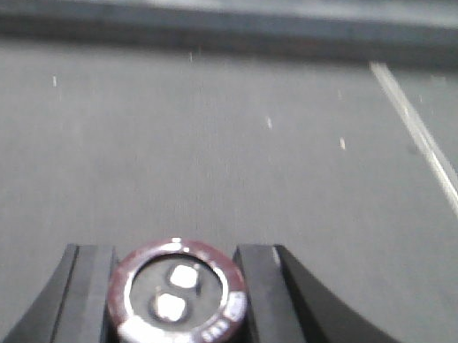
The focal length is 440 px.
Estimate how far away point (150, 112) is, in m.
0.60
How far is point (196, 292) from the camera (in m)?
0.09
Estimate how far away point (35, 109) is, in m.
0.59
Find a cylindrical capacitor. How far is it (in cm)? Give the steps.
Position in the image: (178, 304)
Edge pixels: (109, 311), (245, 311)
Apparent size = 245 - 109 = 136 px
Physical size ≈ 2.7 cm
Distance from the camera = focal length × physical size / apparent size = 440 × 2.7 / 136 = 8.7 cm
